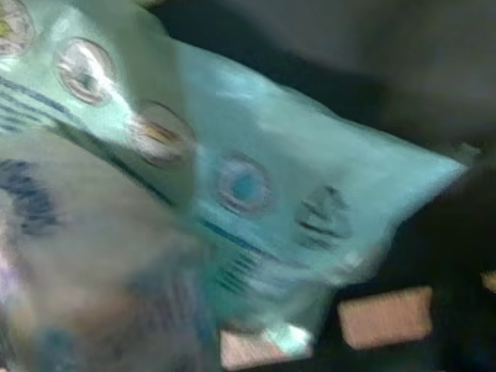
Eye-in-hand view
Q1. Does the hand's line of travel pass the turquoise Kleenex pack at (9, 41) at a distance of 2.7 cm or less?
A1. no

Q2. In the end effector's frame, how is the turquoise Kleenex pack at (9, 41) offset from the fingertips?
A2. left by 3.9 cm, up by 4.7 cm, forward by 1.8 cm

